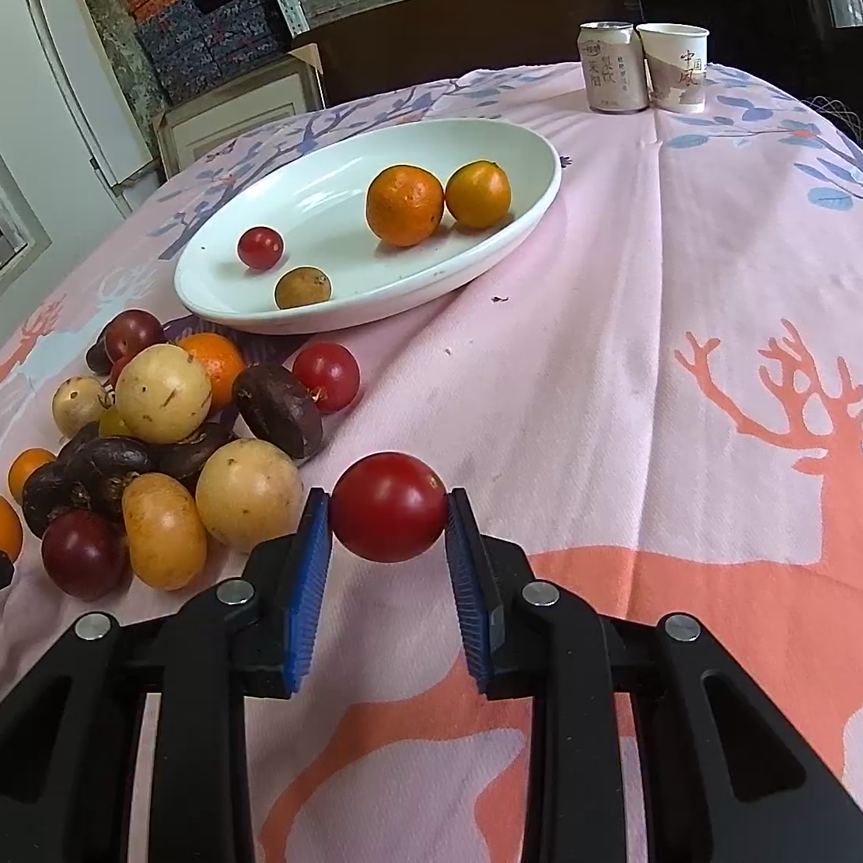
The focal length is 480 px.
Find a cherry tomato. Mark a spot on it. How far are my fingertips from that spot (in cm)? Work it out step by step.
Where the fingertips would meet: pixel (393, 515), depth ~ 12.9 cm
Cherry tomato: pixel (388, 508), depth ~ 11.0 cm
Ahead = object depth - fingertip depth = 11.0 - 12.9 = -1.9 cm
Right of the fingertips ~ -0.1 cm
Down from the fingertips ~ -0.7 cm
Straight-line distance = sqrt(ahead**2 + right**2 + down**2) = sqrt((-1.9)**2 + (-0.1)**2 + (-0.7)**2) = 2.0 cm
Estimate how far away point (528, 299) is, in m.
0.217
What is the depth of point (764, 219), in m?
0.195
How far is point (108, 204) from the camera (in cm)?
130.2
